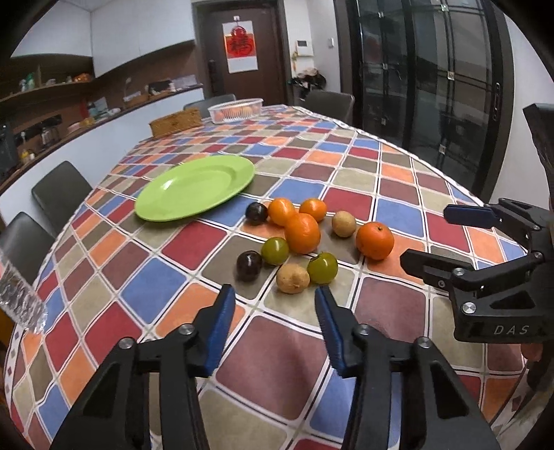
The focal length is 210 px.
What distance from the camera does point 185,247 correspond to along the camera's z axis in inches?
9.60

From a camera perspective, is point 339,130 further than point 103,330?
Yes

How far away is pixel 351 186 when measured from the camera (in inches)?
12.42

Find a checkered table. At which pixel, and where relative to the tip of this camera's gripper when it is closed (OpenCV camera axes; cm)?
(277, 363), offset (0.2, 6.1, 0.7)

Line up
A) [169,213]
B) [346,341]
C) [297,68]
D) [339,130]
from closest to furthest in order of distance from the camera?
[346,341] < [169,213] < [339,130] < [297,68]

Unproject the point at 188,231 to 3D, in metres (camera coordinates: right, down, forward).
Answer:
(-0.114, -0.005, 0.267)

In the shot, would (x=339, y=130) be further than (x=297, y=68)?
No

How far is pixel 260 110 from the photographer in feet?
2.841

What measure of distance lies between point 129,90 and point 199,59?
79.0 centimetres

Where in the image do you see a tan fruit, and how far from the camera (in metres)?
(293,278), 0.172 metres

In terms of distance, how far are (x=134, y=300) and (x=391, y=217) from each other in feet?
1.071

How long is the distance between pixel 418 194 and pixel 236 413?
1.222ft

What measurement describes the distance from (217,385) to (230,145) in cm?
55.1

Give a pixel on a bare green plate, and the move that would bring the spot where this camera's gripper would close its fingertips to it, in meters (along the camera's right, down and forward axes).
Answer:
[194,187], offset (-0.143, -0.120, 0.225)

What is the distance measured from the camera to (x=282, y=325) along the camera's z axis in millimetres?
162

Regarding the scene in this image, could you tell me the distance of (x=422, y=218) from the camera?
0.797ft

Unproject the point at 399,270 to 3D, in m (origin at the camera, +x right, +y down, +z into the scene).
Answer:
(0.126, 0.036, 0.187)

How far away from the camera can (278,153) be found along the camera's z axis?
44.4 centimetres

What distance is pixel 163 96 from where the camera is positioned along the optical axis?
4.798ft

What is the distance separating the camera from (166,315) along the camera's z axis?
0.571ft
